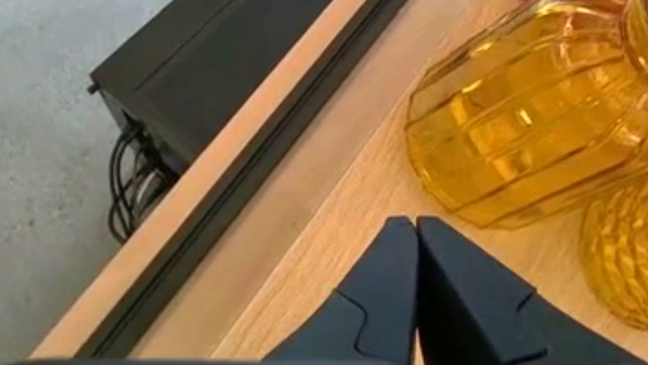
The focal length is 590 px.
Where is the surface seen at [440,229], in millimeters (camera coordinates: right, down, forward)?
(20, 8, 99)

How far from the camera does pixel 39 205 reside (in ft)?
3.53

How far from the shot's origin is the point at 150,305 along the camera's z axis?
31.8 centimetres

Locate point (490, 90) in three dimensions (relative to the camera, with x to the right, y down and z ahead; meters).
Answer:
(0.047, -0.026, 0.163)

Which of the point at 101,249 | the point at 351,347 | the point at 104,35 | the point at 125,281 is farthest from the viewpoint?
the point at 104,35

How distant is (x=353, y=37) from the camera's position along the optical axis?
36.6cm

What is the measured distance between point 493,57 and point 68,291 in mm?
1038

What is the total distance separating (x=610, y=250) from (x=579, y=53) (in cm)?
9.5

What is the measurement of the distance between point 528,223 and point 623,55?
0.09 m

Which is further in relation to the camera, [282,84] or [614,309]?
[282,84]

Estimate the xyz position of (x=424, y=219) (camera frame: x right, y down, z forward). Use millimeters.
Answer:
(18, 6, 104)

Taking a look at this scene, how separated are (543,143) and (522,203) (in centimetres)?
3.2

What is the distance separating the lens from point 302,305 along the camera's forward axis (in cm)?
19.0

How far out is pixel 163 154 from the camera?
2.377 feet

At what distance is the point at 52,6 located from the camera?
1.16m

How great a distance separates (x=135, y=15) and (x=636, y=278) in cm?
116.0

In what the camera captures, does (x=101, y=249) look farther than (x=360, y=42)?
Yes

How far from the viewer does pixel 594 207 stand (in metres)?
0.22

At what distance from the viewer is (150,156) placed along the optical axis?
2.569ft

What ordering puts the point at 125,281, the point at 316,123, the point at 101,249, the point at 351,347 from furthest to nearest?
the point at 101,249
the point at 316,123
the point at 125,281
the point at 351,347

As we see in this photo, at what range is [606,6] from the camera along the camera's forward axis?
0.432 ft

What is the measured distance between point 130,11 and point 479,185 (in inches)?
44.93

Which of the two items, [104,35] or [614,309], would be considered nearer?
[614,309]
